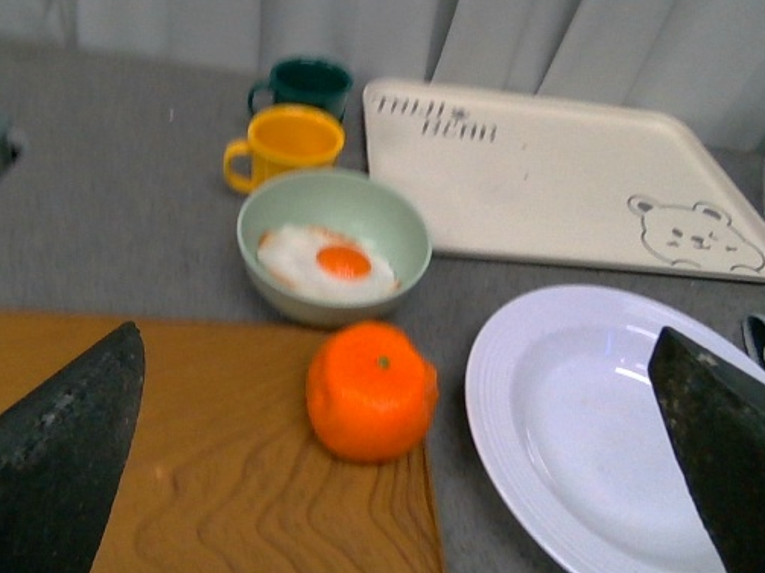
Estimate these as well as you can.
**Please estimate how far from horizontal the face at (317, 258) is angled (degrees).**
Around 5°

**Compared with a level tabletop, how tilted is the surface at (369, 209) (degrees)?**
Around 64°

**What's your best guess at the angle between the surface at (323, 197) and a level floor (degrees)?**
Around 63°

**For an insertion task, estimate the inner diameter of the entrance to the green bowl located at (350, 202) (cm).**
Around 12.0 cm

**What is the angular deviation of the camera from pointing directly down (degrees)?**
Around 46°

